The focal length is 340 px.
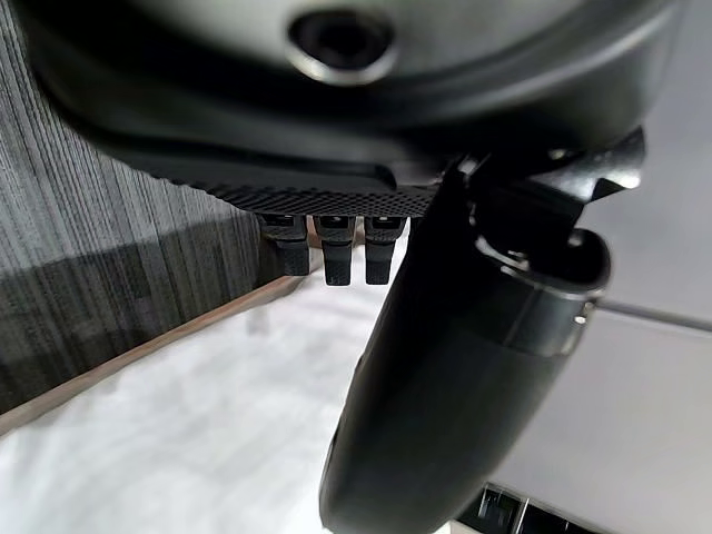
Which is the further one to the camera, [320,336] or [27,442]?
[320,336]

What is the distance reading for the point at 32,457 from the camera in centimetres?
25.9

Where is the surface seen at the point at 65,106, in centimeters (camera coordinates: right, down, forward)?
(-4.5, -2.6, 4.9)

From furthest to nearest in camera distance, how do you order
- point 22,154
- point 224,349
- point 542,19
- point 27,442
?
point 22,154
point 224,349
point 27,442
point 542,19

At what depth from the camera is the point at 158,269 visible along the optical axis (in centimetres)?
76.8

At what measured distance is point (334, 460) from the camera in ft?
0.333

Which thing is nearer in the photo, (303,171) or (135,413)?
(303,171)

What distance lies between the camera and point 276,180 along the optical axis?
0.217 ft

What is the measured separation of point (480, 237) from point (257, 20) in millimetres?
45

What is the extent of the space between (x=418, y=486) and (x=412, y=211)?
7.7 centimetres

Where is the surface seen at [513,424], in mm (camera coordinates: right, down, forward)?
(31, 32, 75)

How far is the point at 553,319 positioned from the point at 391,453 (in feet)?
0.166

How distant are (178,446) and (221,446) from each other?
0.034 metres

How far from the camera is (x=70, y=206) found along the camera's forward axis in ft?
1.978

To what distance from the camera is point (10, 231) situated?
1.771 ft

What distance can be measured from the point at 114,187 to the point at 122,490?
613 mm

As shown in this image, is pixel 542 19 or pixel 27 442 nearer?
pixel 542 19

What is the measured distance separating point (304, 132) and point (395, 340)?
46 millimetres

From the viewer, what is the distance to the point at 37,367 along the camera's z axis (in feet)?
2.006

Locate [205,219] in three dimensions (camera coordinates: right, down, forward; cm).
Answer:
(-41.3, -15.0, 83.8)

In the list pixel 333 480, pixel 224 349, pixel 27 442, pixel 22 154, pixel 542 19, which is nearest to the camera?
pixel 542 19

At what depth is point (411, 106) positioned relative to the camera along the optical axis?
0.153 ft

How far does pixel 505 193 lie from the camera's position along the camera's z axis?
6.0 cm
